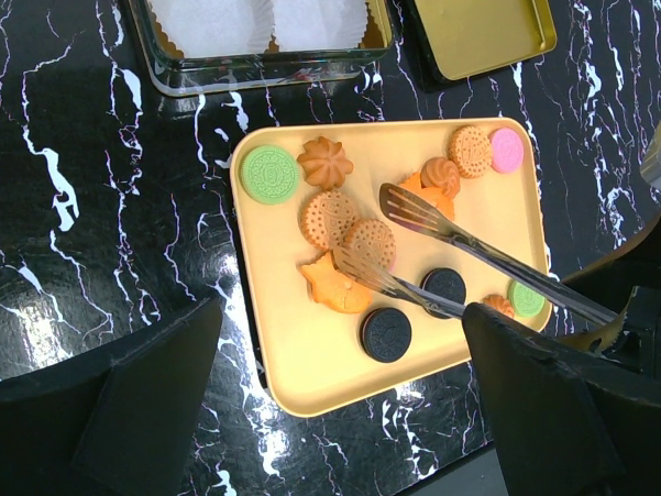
> Gripper needs clearance from the yellow tray at pixel column 320, row 372. Right or left?
right
> Look at the round orange cookie at pixel column 330, row 213: is the metal tin at pixel column 176, row 75 to its left or its right in the photo?
left
> Going by the image alone, is the metal tin at pixel column 176, row 75 on the right or the left of the pink cookie at pixel column 508, row 150?
left
> Relative to the round orange cookie at pixel column 330, row 213, is the metal tin at pixel column 176, row 75 up or down in the image?
up
> If the robot picked up the pink cookie at pixel column 508, row 150 and set it down at the metal tin at pixel column 176, row 75, would the object move farther from the camera or closer to the camera?
closer
